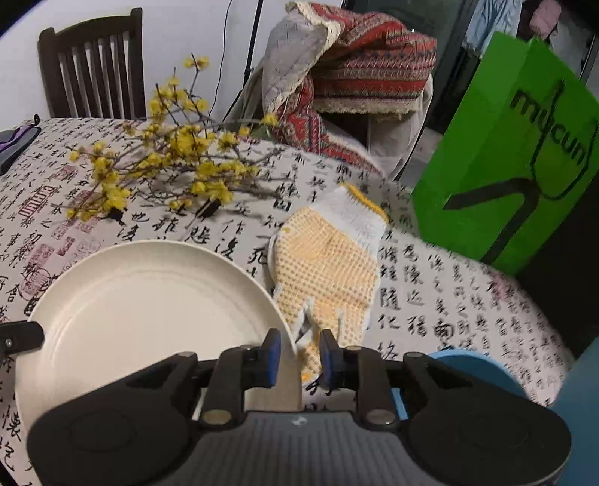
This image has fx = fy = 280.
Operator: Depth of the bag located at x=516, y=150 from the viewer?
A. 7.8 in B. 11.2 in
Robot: A.
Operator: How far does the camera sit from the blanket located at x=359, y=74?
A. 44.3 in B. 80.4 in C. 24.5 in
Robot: C.
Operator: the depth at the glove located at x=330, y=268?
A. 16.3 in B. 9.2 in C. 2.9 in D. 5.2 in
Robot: B.
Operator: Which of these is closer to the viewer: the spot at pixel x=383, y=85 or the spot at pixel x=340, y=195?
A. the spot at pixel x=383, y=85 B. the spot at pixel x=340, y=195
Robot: B.
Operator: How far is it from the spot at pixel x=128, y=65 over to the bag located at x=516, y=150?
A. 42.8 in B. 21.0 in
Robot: A.
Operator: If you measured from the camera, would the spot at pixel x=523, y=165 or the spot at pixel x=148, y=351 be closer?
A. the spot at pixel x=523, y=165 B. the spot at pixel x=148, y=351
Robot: B.
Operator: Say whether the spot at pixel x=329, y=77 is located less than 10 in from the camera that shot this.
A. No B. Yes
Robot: A.
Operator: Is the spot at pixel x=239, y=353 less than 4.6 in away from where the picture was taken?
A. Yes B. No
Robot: A.
